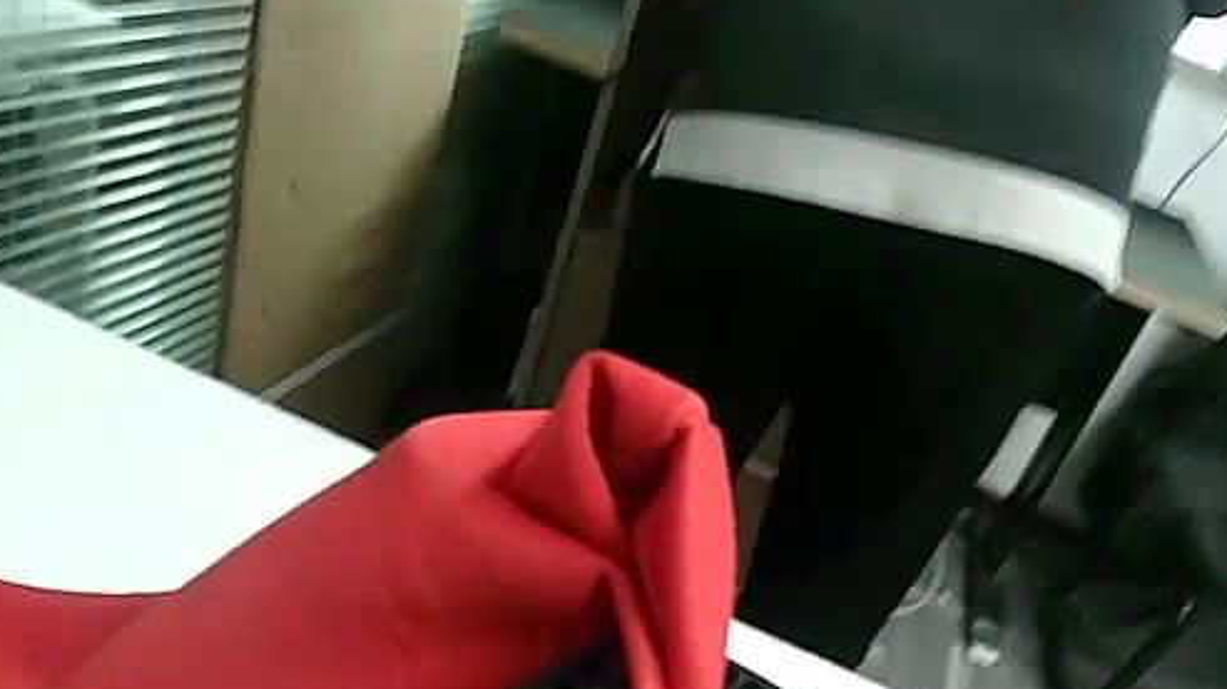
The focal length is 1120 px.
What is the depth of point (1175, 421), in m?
1.950
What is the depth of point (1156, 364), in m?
2.028
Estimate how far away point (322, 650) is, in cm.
14.4
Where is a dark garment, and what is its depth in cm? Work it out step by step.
Location: (1006, 36)
Opposite edges: (700, 55), (1168, 55)
Size in the image = 1168 - 700 = 468 px
Real size ≈ 30.4 cm
Distance = focal length * real size / size in the image = 1120 * 30.4 / 468 = 72.8 cm
